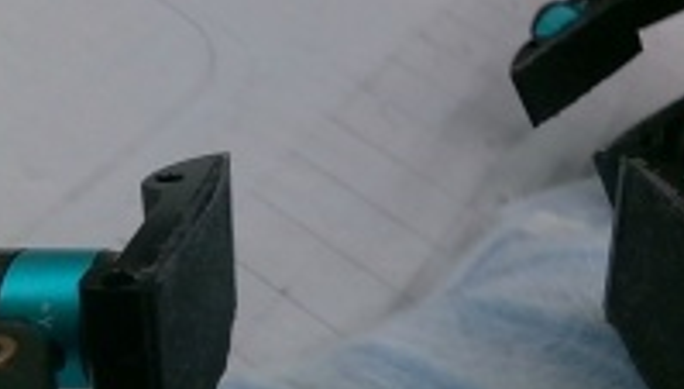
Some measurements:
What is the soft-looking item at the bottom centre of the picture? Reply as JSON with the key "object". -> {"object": "light blue fabric"}
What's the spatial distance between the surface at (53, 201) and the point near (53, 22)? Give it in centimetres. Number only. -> 6.7
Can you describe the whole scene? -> Black angular parts of a gripper, some with teal pieces, reach in from the left and right sides. Beneath them is a pale greyish surface marked with thin lines, and light blue fabric lies along the lower part of the view.
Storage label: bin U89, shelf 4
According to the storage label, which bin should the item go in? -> Bin U89
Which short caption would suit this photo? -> Black gripper parts above pale blue fabric
